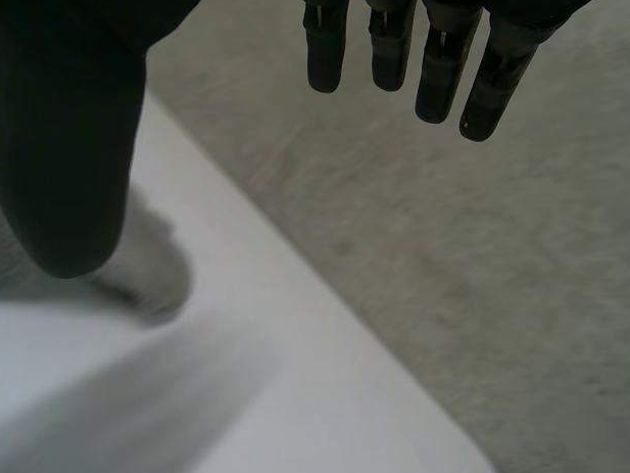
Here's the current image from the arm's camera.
Tell me which of the point at (276, 299) and the point at (259, 239) sits nearer to the lens.
=> The point at (276, 299).
Please tell me the depth of the point at (421, 255) as seen from the camera. I need it in centimetres.
=> 67.4 cm.
What distance is the point at (555, 61) from the camera at (centimetres)?
=> 57.6 cm.
What's the z-distance of the point at (309, 464) from the camera (centimetres)?
=> 36.8 cm.
Estimate the camera's range to the point at (293, 129). I need it in centimetres.
=> 71.4 cm.
Q: distance between the point at (293, 129) and the point at (231, 255) (centimetres)?
=> 27.4 cm.
Find the depth of the point at (231, 255). I need it in centimetres.
=> 57.0 cm.
